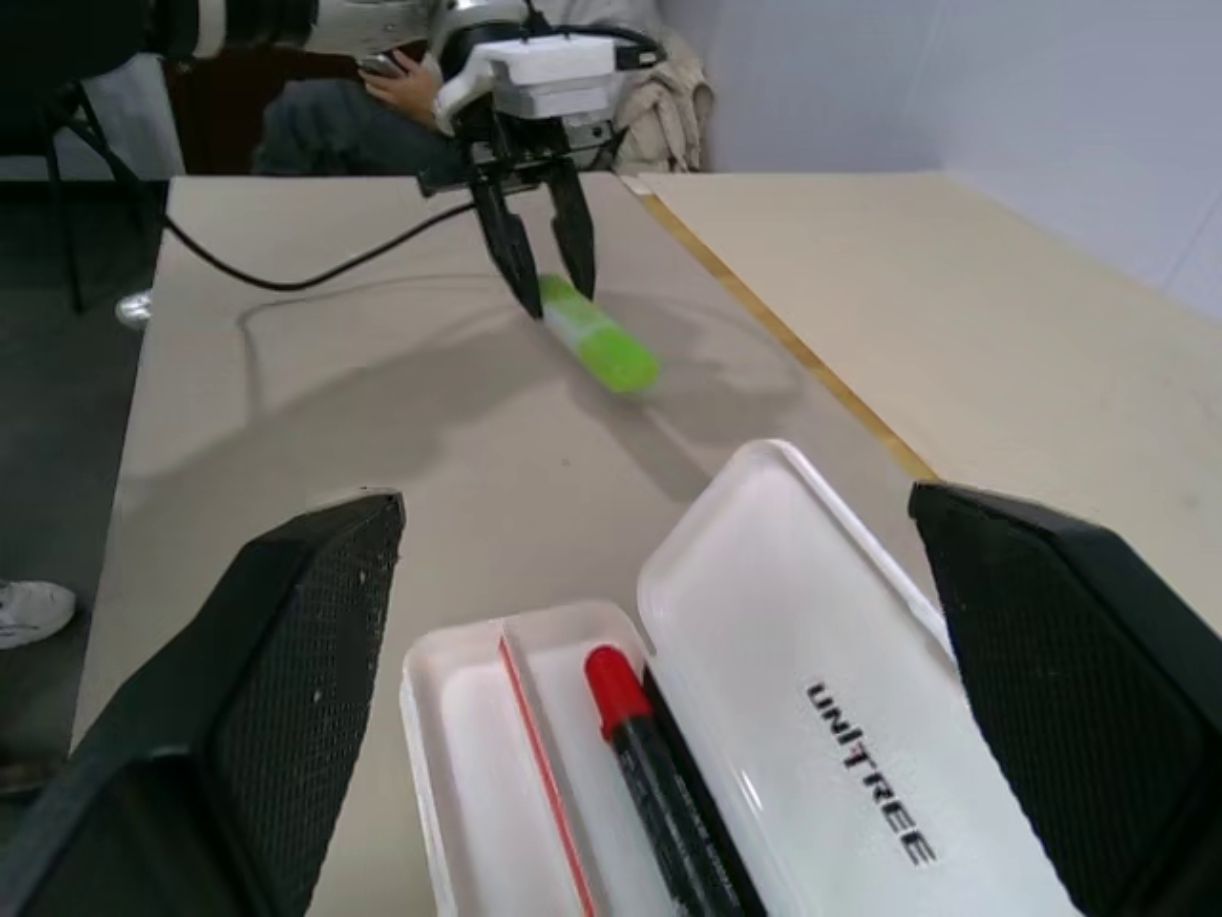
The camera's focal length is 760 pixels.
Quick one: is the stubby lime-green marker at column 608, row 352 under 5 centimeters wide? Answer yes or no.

yes

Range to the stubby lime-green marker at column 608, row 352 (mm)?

That's 373 millimeters.

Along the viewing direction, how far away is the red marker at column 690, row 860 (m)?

It's 0.225 meters away.

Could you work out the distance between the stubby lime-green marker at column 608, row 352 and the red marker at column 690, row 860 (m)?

Straight line: 0.230 meters.

